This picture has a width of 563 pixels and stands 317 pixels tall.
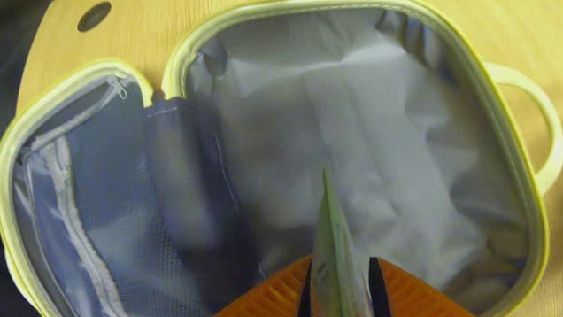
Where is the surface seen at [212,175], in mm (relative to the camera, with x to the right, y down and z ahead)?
(-47, 13, 185)

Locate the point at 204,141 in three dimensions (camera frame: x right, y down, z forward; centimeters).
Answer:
(-5.4, -1.3, 18.9)

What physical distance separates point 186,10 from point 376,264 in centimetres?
31.4

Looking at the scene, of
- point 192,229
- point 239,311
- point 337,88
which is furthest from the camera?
point 337,88

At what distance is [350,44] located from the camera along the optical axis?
21.1cm

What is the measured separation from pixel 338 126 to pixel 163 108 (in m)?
0.128

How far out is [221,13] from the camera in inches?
7.00

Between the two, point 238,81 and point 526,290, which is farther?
point 238,81

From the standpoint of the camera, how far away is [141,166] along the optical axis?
0.655 feet

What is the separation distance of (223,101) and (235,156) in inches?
1.95

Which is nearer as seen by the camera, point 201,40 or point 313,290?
point 313,290

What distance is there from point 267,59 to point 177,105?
87 mm

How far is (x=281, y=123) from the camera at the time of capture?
0.215m

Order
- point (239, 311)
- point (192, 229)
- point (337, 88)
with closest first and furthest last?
point (239, 311) < point (192, 229) < point (337, 88)

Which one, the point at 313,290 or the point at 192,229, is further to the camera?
the point at 192,229

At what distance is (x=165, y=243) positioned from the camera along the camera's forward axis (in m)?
0.187

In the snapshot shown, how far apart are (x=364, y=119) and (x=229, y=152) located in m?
0.107

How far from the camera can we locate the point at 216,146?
8.14 inches

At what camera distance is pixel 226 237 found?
16.7cm

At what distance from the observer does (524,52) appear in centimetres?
22.4

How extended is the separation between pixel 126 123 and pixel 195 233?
118 millimetres

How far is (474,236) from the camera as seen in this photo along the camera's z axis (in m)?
0.176

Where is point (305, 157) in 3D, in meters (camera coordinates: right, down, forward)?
(0.018, -0.001, 0.208)
